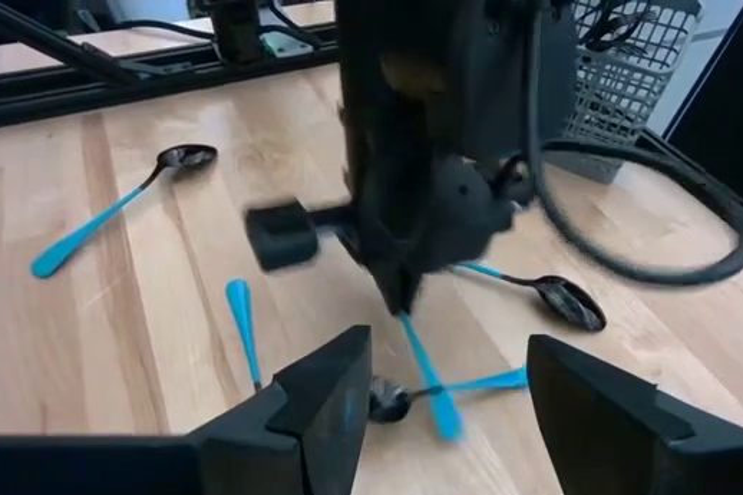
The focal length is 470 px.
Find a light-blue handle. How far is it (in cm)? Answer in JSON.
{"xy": [52, 258], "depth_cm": 38.1}
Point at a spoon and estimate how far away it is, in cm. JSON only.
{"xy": [185, 158], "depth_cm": 46.2}
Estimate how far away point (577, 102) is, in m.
0.458
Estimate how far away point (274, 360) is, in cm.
34.2
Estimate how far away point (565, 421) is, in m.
0.083
